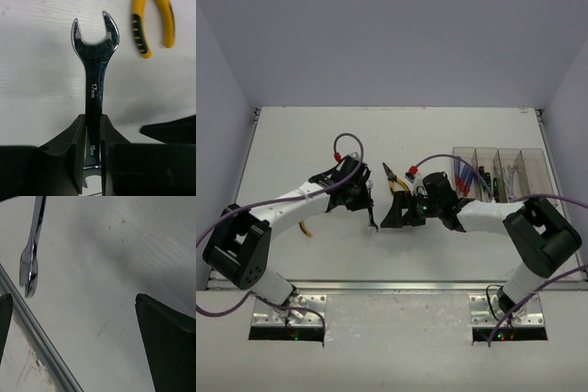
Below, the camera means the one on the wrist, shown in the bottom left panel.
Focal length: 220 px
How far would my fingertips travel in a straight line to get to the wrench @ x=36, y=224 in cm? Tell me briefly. Something like 6.7 cm.
